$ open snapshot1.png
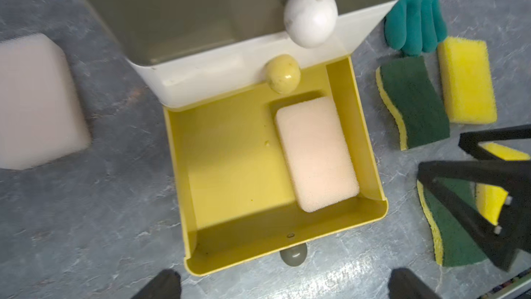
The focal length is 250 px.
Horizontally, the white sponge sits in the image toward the left.
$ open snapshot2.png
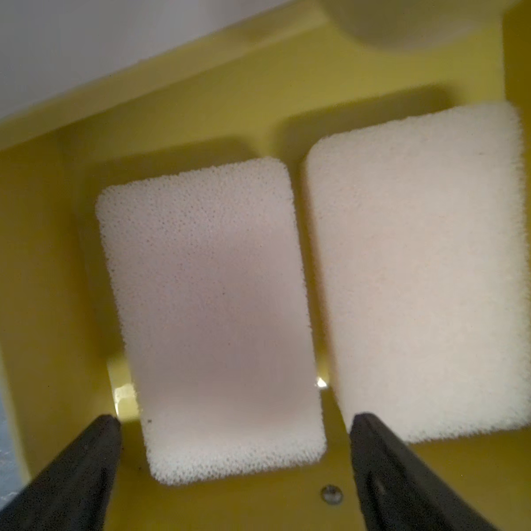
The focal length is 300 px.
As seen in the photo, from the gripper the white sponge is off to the right.
